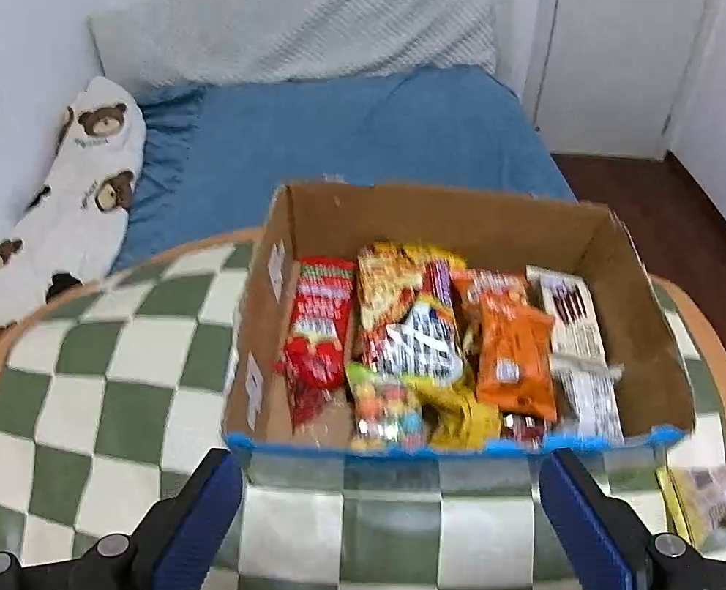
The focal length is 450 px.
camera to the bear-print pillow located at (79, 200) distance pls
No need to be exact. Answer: 1045 millimetres
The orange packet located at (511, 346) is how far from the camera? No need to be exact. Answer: 355 millimetres
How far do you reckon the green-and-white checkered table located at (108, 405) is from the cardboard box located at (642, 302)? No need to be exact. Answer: 503 millimetres
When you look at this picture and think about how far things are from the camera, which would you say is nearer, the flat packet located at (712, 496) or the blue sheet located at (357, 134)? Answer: The flat packet
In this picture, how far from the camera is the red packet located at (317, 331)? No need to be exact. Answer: 411 millimetres
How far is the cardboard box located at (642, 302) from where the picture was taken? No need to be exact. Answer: 352 millimetres
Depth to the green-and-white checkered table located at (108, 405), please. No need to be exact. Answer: 363 millimetres
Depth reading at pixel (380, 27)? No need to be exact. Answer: 1425 millimetres
